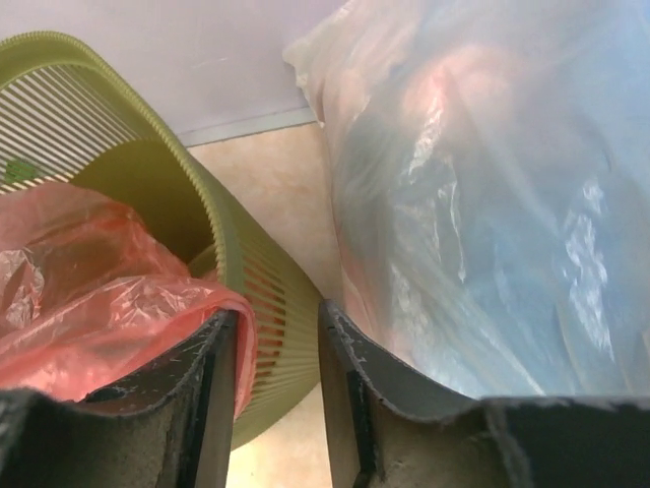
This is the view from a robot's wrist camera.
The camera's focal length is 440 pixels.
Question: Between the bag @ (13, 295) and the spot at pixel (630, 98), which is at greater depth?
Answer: The bag @ (13, 295).

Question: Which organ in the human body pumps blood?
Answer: The heart

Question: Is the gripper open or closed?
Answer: The gripper is open.

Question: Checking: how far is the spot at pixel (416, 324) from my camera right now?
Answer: Approximately 22.9cm.

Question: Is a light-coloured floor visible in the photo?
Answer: Yes, a light-coloured floor is visible.

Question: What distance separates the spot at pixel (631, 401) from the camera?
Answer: Approximately 3.6cm.

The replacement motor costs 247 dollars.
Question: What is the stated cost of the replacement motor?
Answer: The replacement motor costs 247 dollars.

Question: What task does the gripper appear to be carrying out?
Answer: Handling a bin liner

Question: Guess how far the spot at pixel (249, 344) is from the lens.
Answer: Approximately 15.2cm.

